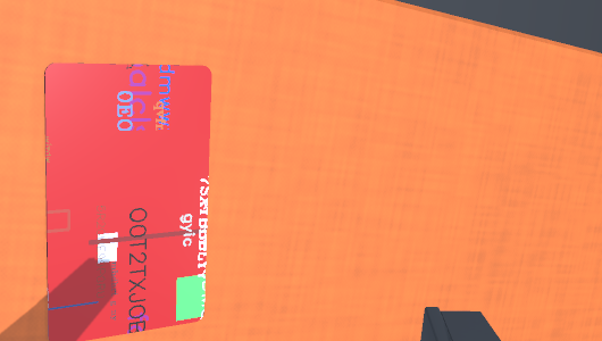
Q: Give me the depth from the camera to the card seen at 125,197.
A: 9.2 inches
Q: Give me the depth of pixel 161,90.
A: 9.2 inches
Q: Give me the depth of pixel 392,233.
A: 11.9 inches
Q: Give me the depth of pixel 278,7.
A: 10.0 inches
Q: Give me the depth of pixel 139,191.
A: 9.3 inches
